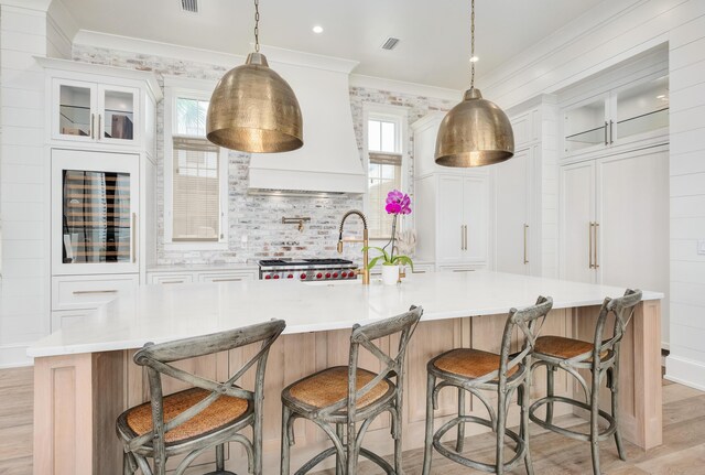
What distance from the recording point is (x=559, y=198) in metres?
4.53

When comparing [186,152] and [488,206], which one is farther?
[488,206]

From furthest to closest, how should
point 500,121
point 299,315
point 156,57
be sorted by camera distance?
point 156,57 > point 500,121 > point 299,315

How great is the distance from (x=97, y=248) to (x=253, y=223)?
169 cm

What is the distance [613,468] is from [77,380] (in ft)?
8.26

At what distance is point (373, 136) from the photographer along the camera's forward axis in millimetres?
5465

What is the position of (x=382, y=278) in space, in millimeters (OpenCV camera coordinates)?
(204, 274, 2533)

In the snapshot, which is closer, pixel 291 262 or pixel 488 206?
pixel 291 262

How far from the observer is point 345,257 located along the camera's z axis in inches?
206

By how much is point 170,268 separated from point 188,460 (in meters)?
3.24

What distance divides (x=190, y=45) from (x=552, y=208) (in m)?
4.72

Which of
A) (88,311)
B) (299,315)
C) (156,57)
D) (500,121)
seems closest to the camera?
(299,315)

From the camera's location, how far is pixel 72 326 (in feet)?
4.46

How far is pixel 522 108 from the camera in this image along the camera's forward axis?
4.79 metres

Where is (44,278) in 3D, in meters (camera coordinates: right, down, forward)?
(-2.94, 0.39, 3.59)

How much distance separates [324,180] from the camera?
4.52m

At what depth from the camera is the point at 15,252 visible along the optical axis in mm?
3557

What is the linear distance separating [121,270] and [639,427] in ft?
14.3

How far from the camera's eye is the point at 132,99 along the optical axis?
3842 millimetres

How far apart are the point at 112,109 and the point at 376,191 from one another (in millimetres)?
3279

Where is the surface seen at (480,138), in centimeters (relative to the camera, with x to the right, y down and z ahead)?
(70, -54, 205)

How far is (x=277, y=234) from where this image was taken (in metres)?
4.88

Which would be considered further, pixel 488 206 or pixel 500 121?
pixel 488 206
